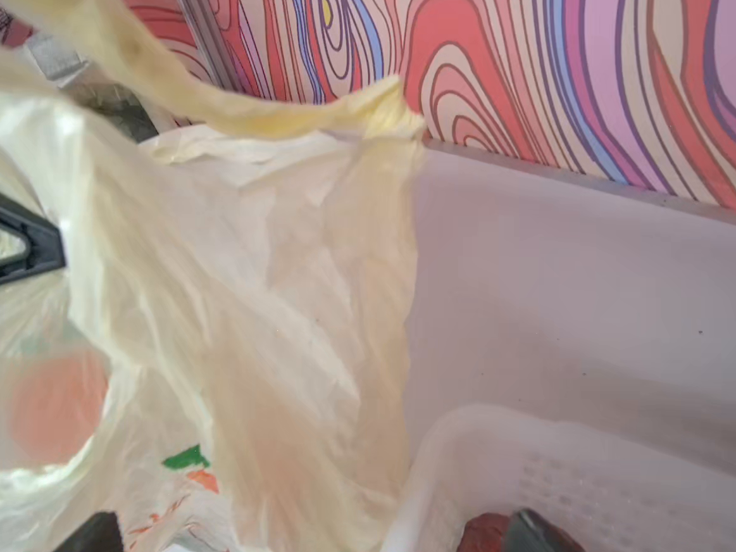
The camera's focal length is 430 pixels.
Input: Report the depth value at the spot at pixel column 691, row 356. I need it in mm.
Output: 359 mm
Input: How far would I have to move to get from the spot at pixel column 645, row 72 to the spot at pixel column 668, row 459 in a straight line in mm?
Output: 344 mm
Input: Which is the far one, the spot at pixel column 645, row 72 or the spot at pixel column 606, row 385?
Output: the spot at pixel column 645, row 72
Input: In the actual world, the spot at pixel column 606, row 385 is how far from the spot at pixel column 648, row 275 in mm?
Output: 114 mm
Input: How far off is the spot at pixel column 554, row 18 from whoever took this picture in mm?
Output: 441 mm
